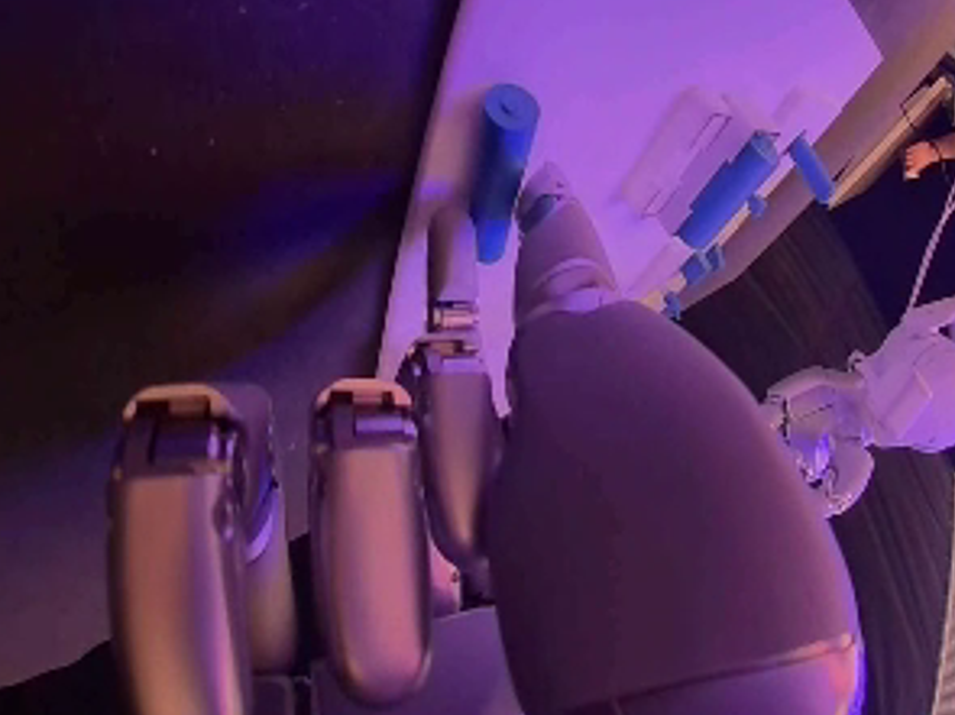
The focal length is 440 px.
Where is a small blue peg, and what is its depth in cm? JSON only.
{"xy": [503, 163], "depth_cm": 10.8}
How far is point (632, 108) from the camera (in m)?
0.144
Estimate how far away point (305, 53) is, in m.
0.067
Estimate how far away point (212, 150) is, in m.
0.068
